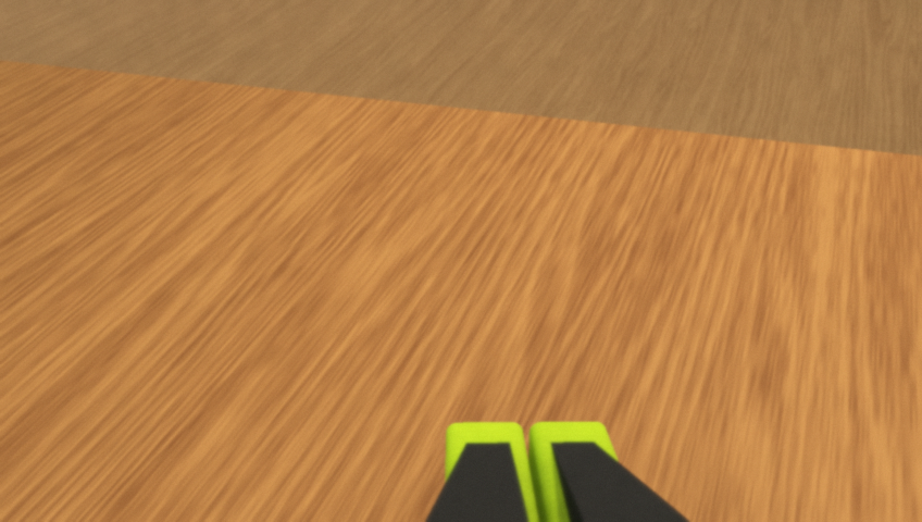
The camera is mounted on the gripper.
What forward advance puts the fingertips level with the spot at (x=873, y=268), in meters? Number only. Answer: 0.170
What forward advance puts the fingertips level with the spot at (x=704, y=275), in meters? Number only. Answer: 0.178
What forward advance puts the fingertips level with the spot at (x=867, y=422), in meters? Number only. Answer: 0.106
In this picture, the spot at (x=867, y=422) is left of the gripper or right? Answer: right
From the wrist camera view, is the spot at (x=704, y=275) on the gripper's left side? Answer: Nope.
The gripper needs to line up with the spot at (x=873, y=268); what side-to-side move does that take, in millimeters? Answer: 155 to the right
